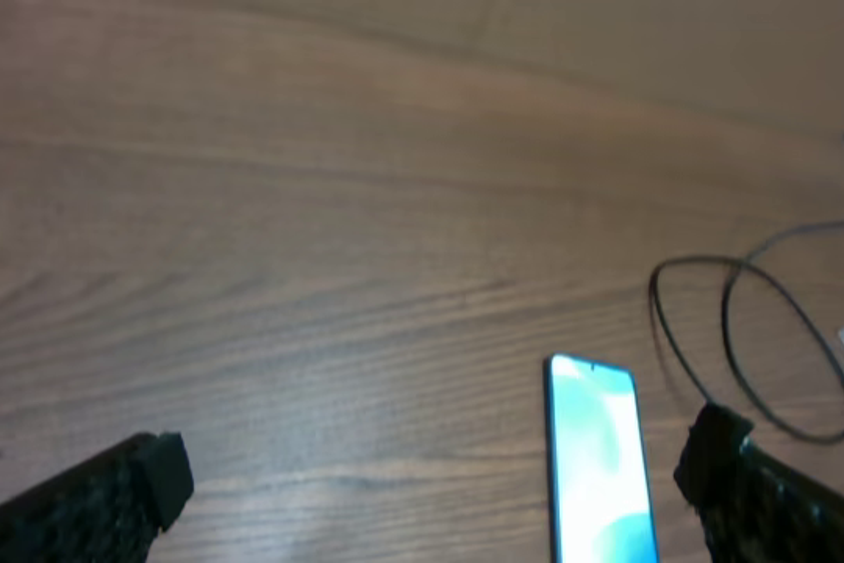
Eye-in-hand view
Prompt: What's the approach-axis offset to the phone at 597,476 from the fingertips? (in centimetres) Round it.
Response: 17 cm.

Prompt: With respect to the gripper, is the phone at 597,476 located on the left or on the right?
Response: Right.

